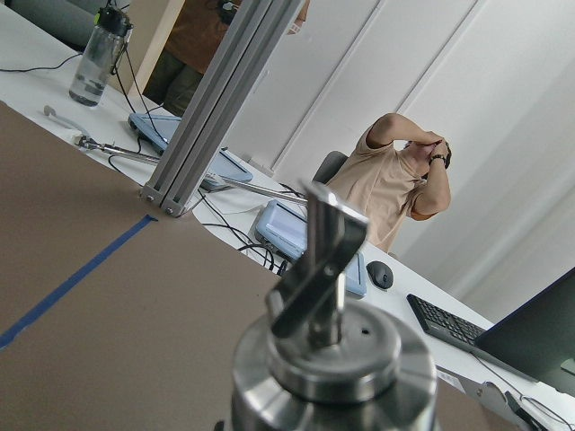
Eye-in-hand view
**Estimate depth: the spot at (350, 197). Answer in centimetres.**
166.7

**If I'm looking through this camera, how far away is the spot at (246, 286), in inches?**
22.9

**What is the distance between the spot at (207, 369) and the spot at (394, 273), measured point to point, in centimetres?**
92.5

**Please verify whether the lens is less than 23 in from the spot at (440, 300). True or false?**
False

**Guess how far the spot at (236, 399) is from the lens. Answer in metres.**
0.175

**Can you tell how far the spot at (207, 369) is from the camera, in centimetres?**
42.6

